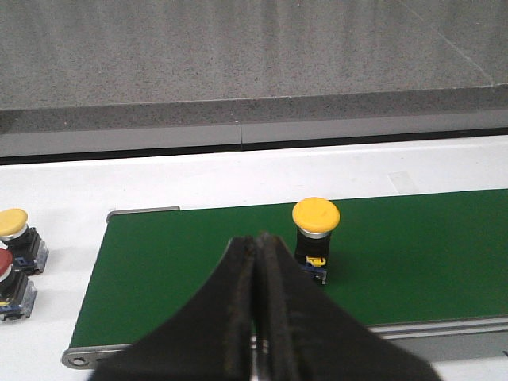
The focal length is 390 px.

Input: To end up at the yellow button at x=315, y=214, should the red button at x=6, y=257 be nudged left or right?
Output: right
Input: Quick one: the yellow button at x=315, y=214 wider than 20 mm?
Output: Yep.
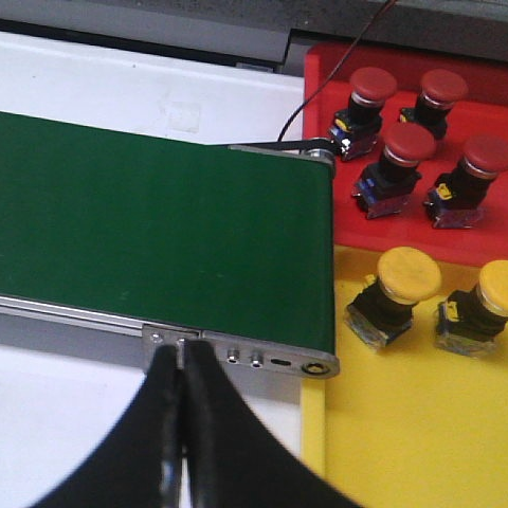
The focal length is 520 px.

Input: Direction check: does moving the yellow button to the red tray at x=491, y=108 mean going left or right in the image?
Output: right
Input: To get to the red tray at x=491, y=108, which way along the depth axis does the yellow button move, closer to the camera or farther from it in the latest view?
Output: farther
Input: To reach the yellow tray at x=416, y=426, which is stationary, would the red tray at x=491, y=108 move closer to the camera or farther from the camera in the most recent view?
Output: closer
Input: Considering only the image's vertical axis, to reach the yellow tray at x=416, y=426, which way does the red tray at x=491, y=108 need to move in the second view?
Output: down
